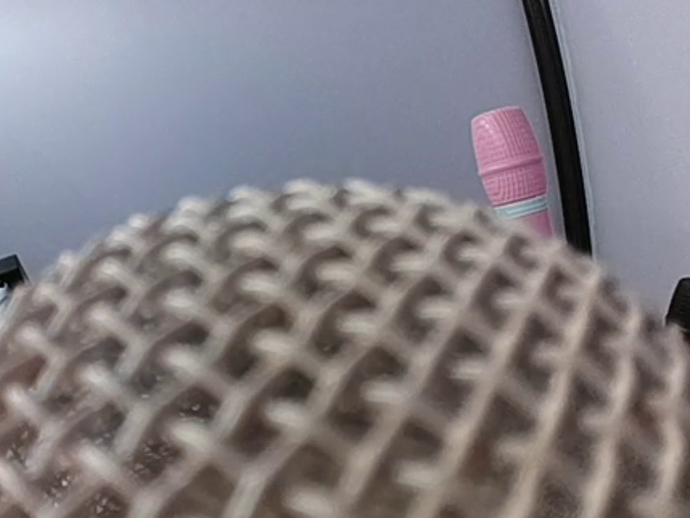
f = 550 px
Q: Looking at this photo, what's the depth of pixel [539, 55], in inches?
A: About 30.3 in.
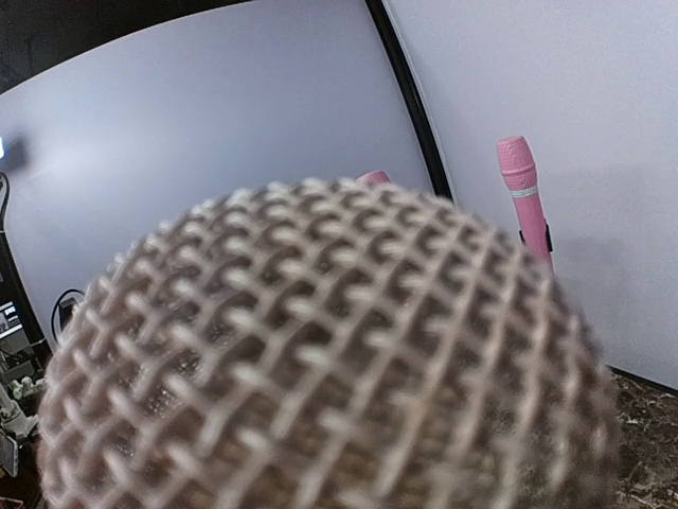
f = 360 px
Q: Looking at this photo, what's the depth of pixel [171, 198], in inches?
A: About 27.2 in.
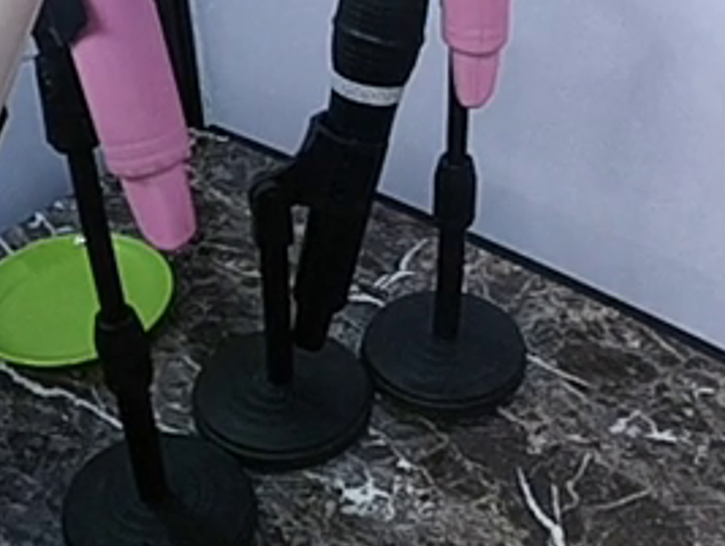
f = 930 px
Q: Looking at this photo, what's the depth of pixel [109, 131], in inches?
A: About 12.4 in.
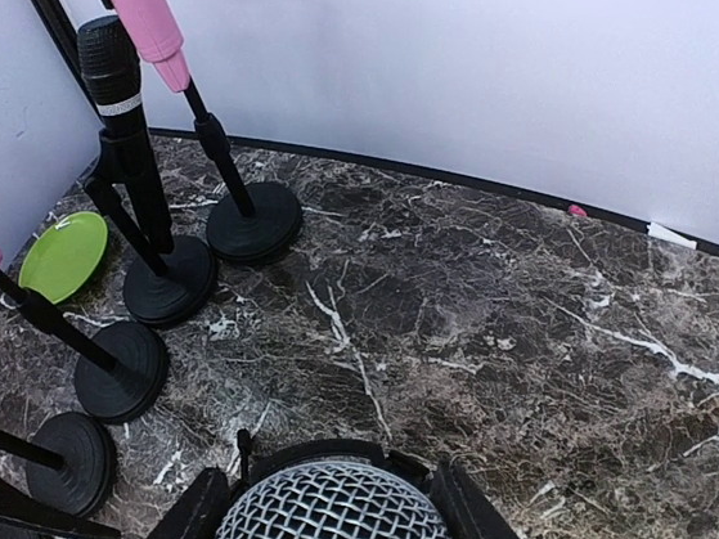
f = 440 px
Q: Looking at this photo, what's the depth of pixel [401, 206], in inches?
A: About 18.3 in.
